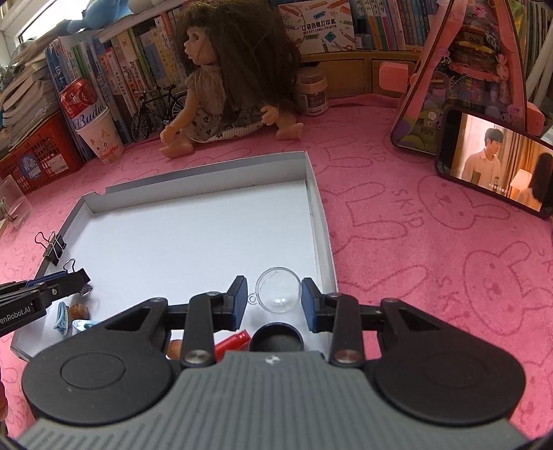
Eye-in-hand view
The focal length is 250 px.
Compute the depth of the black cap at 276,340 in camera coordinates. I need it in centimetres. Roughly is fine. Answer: 15 centimetres
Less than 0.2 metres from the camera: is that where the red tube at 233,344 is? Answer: yes
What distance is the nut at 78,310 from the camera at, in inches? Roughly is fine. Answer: 7 inches
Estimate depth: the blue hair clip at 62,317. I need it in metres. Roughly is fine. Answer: 0.17 metres
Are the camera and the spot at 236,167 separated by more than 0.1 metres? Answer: yes
